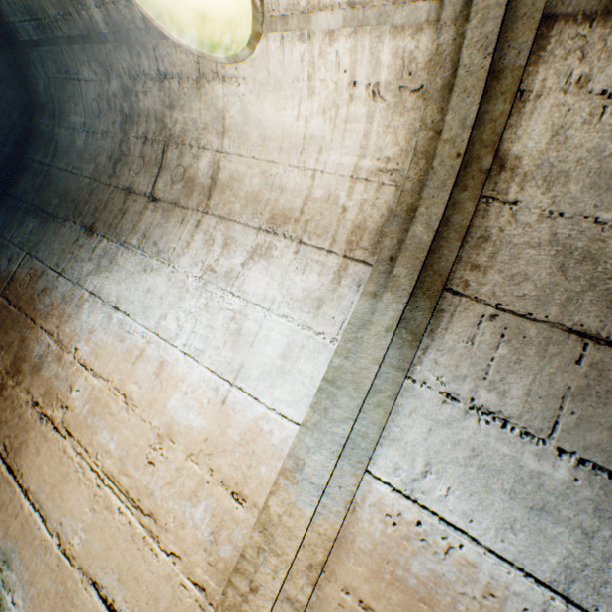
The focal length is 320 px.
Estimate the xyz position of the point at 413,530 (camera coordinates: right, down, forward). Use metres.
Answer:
(0.32, 0.67, 0.95)

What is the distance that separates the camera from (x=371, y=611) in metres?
0.94

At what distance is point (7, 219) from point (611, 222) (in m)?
3.70

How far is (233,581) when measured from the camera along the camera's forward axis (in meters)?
1.07

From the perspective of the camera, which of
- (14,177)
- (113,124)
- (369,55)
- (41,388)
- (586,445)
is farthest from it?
(14,177)

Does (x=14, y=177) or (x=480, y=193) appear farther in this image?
(x=14, y=177)

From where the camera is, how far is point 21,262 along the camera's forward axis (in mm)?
2272

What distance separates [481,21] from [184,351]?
1.58 m

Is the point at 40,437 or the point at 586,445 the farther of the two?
the point at 40,437

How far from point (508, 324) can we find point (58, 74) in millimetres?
3275

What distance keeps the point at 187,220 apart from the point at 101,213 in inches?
31.1

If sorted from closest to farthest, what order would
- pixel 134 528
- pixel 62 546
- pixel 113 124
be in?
pixel 134 528 < pixel 62 546 < pixel 113 124

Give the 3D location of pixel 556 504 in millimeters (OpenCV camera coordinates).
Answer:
(672, 534, 853)

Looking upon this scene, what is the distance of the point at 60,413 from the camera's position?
167cm

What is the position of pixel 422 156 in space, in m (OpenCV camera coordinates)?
(0.41, -0.53, 1.11)

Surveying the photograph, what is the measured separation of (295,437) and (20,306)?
215cm

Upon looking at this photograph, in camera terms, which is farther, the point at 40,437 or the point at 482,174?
the point at 40,437

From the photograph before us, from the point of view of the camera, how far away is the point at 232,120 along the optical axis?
1.57m

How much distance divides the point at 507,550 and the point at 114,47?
2.89 metres

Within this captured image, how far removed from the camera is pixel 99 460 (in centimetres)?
148

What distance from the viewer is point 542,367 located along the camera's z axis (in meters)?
0.95

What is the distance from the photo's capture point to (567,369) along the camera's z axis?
921 millimetres

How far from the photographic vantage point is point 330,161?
52.5 inches
